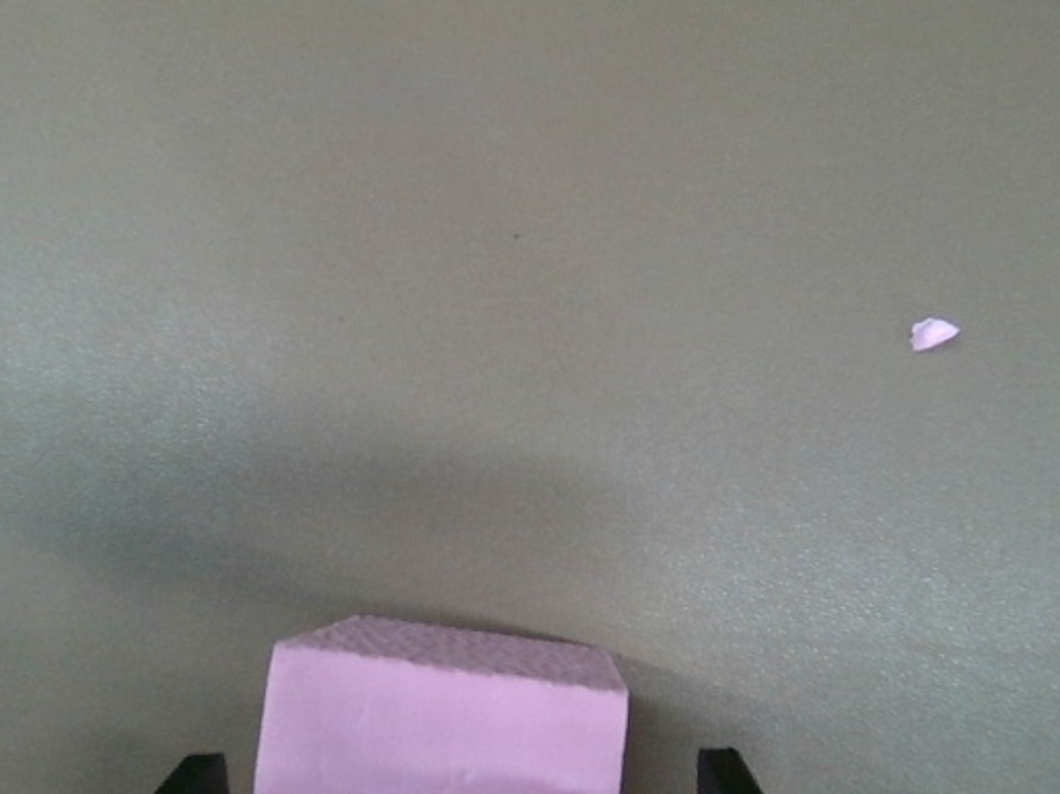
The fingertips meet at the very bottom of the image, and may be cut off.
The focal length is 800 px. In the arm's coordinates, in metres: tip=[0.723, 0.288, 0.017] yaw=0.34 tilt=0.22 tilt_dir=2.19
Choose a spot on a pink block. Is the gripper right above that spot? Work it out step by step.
Pink block: pixel (441, 764)
Going straight down, the gripper lands at: (464, 760)
Gap right in the image ≈ 0.001 m
Gap up in the image ≈ 0.009 m
Image right, in the arm's axes = (cos(yaw), sin(yaw)) = (cos(0.34), sin(0.34)) = (0.943, 0.333)
Image up, in the arm's axes = (-sin(yaw), cos(yaw)) = (-0.333, 0.943)
Move = gap right × image right + gap up × image up = 0.001 × (0.943, 0.333) + 0.009 × (-0.333, 0.943) = (-0.002, 0.009) m
Goal = tip + move = (0.723, 0.288) + (-0.002, 0.009) = (0.721, 0.297) m
Distance to move = √((-0.002)² + 0.009²) = 0.009 m
Lined up (within 0.02 m)? 0.009 < 0.02, so yes
